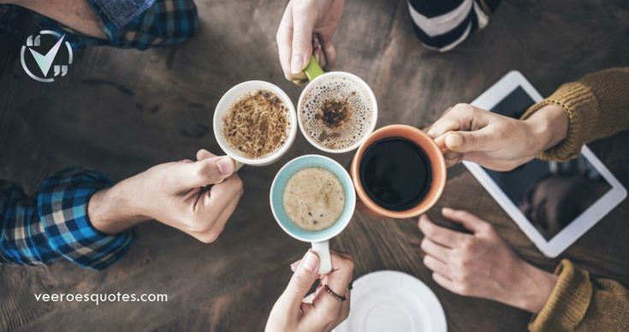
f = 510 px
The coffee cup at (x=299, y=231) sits fifty-three centimetres from the camera.
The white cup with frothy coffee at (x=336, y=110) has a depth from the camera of fifty-three centimetres.
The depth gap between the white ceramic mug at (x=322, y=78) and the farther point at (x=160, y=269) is thirteen centimetres.
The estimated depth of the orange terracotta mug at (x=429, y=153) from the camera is fifty centimetres.
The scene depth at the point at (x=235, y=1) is sixty-six centimetres.
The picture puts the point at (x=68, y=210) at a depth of fifty-eight centimetres.
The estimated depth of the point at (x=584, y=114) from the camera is fifty-five centimetres.
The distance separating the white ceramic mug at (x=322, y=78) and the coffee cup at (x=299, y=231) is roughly sixteen centimetres.
